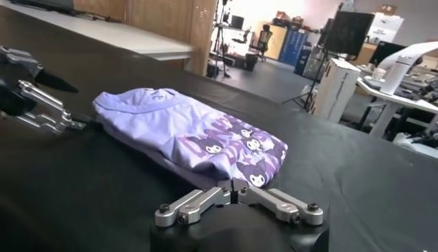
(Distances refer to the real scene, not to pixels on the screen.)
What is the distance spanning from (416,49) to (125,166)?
102.91 inches

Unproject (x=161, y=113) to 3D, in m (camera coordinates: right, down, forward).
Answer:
(-0.089, -0.023, 0.340)

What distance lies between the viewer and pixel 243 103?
0.580 m

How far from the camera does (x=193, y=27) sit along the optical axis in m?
1.504

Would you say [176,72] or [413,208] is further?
[176,72]

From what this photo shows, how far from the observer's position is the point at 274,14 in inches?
215.61

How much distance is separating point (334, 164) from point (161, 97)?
12.81 inches

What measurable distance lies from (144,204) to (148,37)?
1.201 meters

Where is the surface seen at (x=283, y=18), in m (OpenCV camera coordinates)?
(1.546, -2.698, 5.451)

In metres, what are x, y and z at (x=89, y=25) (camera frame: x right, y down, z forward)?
(-0.687, -0.542, 1.171)

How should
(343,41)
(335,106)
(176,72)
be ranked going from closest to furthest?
(176,72)
(335,106)
(343,41)

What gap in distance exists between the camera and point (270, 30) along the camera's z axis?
5.626 metres

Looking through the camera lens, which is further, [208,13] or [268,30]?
[268,30]

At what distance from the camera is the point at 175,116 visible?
0.342m

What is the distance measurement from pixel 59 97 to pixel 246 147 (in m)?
0.356

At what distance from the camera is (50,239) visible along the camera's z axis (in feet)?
0.609

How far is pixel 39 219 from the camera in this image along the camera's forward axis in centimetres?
19.9

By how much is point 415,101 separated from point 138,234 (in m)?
1.495

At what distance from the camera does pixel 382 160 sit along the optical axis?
45.6 centimetres

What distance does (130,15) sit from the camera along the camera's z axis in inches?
65.22

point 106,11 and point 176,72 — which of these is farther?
point 106,11

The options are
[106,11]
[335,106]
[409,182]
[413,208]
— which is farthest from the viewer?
[106,11]

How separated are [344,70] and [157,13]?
1.287m
